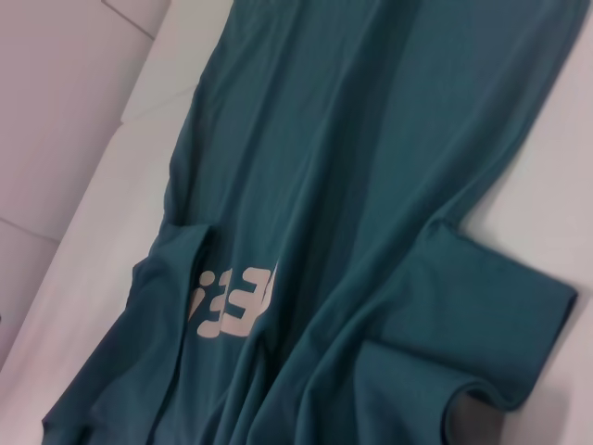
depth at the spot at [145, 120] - 83.0 centimeters
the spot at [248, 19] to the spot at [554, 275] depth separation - 41.6 centimeters
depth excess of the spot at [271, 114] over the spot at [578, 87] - 23.6 centimeters
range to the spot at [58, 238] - 92.4 centimeters
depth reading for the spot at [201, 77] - 68.1 centimeters
